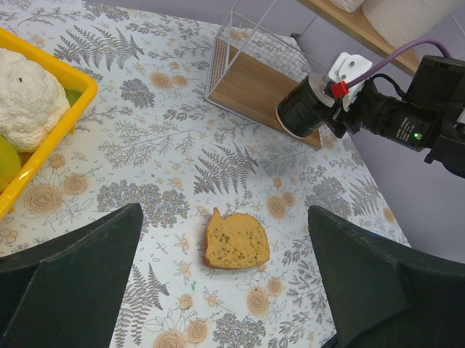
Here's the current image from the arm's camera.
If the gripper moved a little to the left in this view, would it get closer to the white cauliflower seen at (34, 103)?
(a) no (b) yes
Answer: b
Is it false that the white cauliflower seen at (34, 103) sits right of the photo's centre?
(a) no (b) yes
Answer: b
